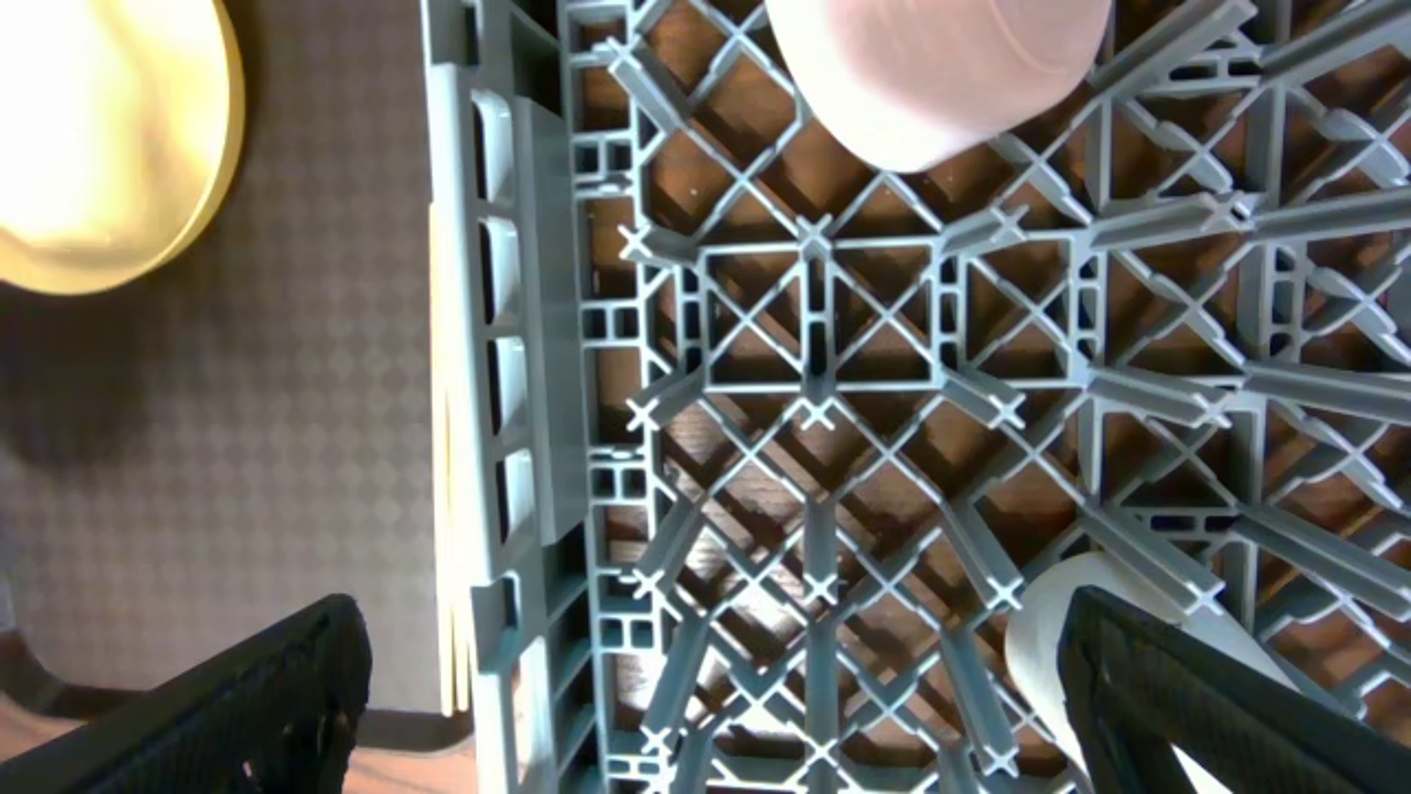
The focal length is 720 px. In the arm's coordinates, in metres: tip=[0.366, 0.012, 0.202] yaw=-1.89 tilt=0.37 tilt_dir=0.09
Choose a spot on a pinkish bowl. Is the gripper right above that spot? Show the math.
Pinkish bowl: pixel (938, 65)
Spot straight below the gripper: (776, 436)
Offset right in the image ≈ 0.045 m
Offset up in the image ≈ 0.110 m
Image right, in the arm's axes = (cos(yaw), sin(yaw)) = (cos(-1.89), sin(-1.89)) = (-0.314, -0.949)
Image up, in the arm's axes = (-sin(yaw), cos(yaw)) = (0.949, -0.314)
Move = offset right × image right + offset up × image up = 0.045 × (-0.314, -0.949) + 0.110 × (0.949, -0.314) = (0.090, -0.077) m
Target = tip + move = (0.366, 0.012) + (0.090, -0.077) = (0.456, -0.065) m
Length of the move = √(0.090² + (-0.077)²) = 0.118 m
Lined up (within 0.02 m)? 0.118 ≥ 0.02, so no
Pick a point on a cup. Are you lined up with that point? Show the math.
Cup: pixel (1037, 634)
Spot straight below the gripper: (776, 436)
Offset right in the image ≈ 0.098 m
Offset up in the image ≈ -0.068 m
Image right, in the arm's axes = (cos(yaw), sin(yaw)) = (cos(-1.89), sin(-1.89)) = (-0.314, -0.949)
Image up, in the arm's axes = (-sin(yaw), cos(yaw)) = (0.949, -0.314)
Move = offset right × image right + offset up × image up = 0.098 × (-0.314, -0.949) + (-0.068) × (0.949, -0.314) = (-0.095, -0.072) m
Target = tip + move = (0.366, 0.012) + (-0.095, -0.072) = (0.271, -0.060) m
Length of the move = √((-0.095)² + (-0.072)²) = 0.119 m
Lined up (within 0.02 m)? 0.119 ≥ 0.02, so no
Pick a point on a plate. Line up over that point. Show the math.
Plate: pixel (111, 133)
Spot straight below the gripper: (776, 436)
Offset right in the image ≈ -0.309 m
Offset up in the image ≈ 0.132 m
Image right, in the arm's axes = (cos(yaw), sin(yaw)) = (cos(-1.89), sin(-1.89)) = (-0.314, -0.949)
Image up, in the arm's axes = (-sin(yaw), cos(yaw)) = (0.949, -0.314)
Move = offset right × image right + offset up × image up = -0.309 × (-0.314, -0.949) + 0.132 × (0.949, -0.314) = (0.222, 0.252) m
Target = tip + move = (0.366, 0.012) + (0.222, 0.252) = (0.588, 0.264) m
Length of the move = √(0.222² + 0.252²) = 0.336 m
Already lined up (within 0.02 m)? 0.336 ≥ 0.02, so no
